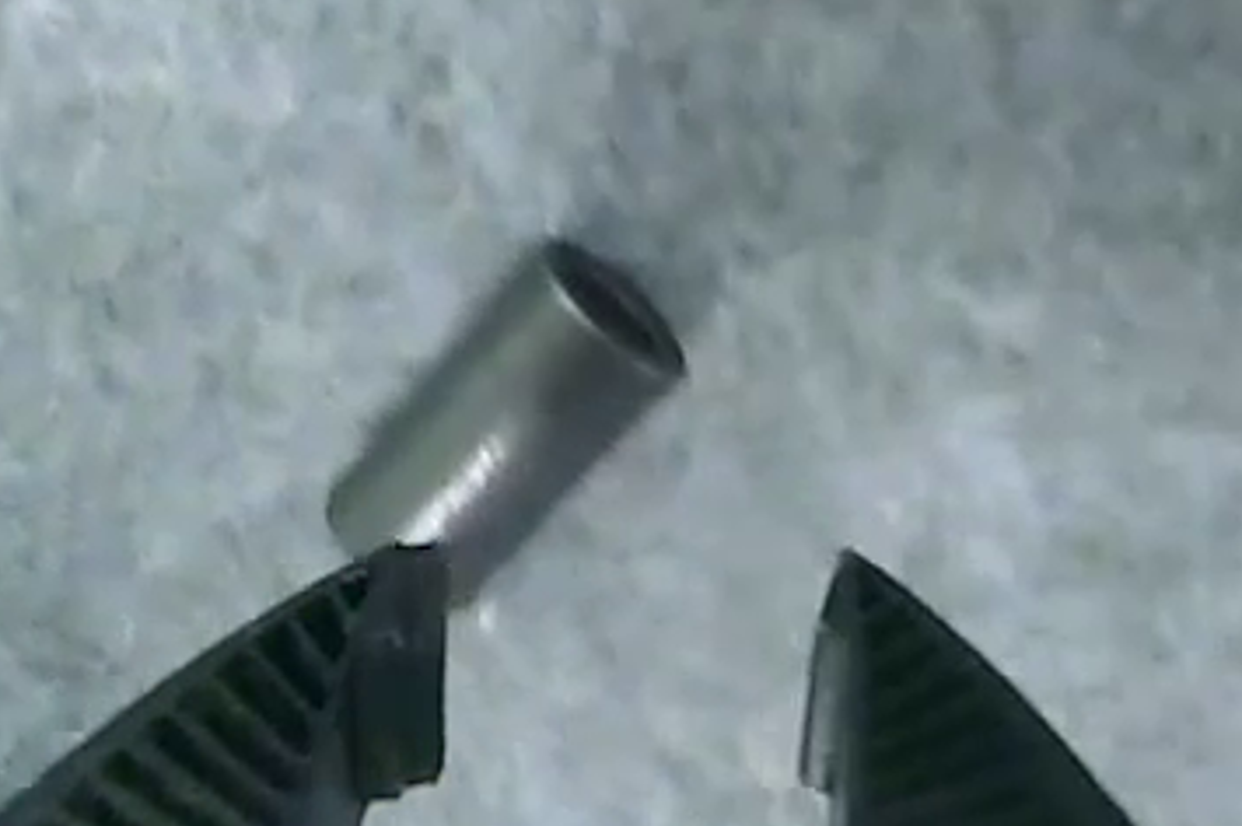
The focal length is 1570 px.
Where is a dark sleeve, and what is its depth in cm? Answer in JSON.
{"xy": [512, 414], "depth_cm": 14.1}
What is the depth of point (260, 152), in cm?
15.0
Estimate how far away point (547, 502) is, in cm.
14.7
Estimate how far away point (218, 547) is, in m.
0.17
